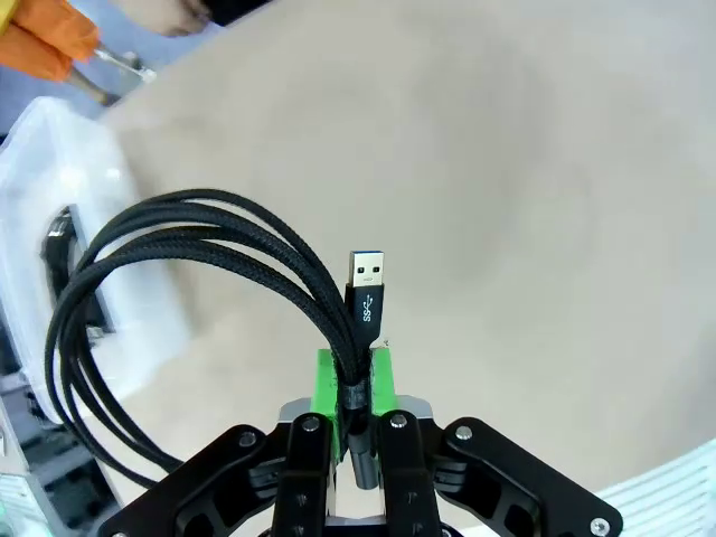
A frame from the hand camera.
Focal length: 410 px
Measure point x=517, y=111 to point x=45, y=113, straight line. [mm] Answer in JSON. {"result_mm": 478}
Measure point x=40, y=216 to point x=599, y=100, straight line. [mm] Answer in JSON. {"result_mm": 684}
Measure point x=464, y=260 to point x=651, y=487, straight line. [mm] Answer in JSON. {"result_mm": 330}
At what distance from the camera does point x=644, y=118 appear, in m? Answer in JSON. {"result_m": 0.288}
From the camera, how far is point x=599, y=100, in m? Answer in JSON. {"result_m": 0.298}
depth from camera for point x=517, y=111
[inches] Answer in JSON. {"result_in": 12.5}
